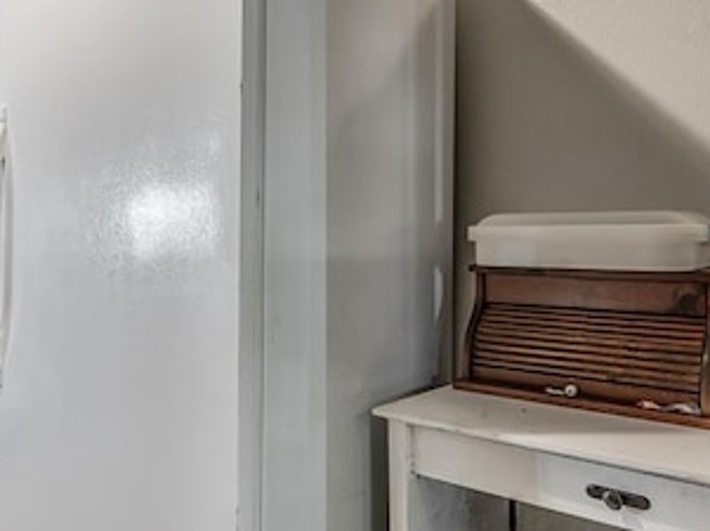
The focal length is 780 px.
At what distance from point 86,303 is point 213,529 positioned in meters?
0.53

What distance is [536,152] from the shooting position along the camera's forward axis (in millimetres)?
1917

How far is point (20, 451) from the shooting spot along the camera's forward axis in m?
1.73

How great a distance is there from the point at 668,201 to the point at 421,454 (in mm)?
758

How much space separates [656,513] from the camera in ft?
4.27

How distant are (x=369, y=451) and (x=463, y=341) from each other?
330mm

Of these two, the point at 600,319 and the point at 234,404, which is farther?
the point at 600,319

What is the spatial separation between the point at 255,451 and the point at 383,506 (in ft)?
1.41

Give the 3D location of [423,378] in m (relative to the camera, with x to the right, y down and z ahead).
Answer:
(0.14, 0.25, 1.82)

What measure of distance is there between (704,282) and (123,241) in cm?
109

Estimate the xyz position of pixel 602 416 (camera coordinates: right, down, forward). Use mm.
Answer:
(450, 277, 1551)

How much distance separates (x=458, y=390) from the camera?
1747mm

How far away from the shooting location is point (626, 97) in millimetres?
1793

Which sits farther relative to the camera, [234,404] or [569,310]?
[569,310]

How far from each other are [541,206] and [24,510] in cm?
139

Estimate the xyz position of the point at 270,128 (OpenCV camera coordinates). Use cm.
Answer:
(-15, -24, 136)

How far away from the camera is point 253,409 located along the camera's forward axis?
1358 millimetres

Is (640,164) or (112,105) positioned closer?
(112,105)

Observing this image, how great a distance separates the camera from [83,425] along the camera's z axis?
1584 millimetres

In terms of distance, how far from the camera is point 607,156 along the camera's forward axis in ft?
5.97

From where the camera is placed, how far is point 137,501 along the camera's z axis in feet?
4.89
